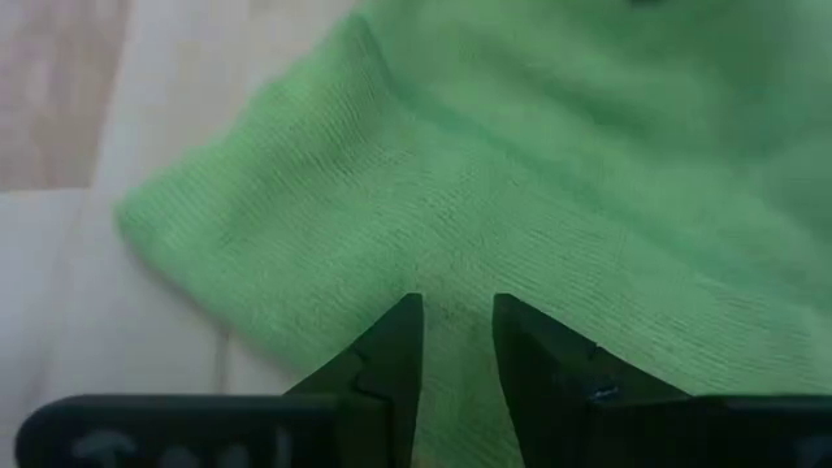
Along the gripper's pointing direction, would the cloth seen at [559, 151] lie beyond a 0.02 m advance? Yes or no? yes
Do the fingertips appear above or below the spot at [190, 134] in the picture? below
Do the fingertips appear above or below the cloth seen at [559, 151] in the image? below
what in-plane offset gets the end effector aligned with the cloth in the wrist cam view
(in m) 0.034 m to the right; 0.034 m up
